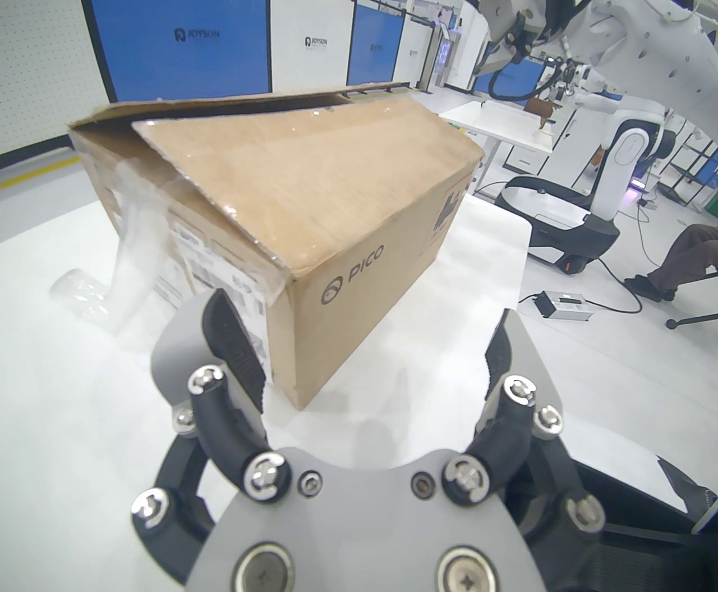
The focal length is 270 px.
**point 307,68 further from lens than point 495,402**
Yes.

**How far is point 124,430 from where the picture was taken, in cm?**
20.0

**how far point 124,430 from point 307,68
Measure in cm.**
366.2

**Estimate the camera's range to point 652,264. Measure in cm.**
193.0

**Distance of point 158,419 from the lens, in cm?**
21.1

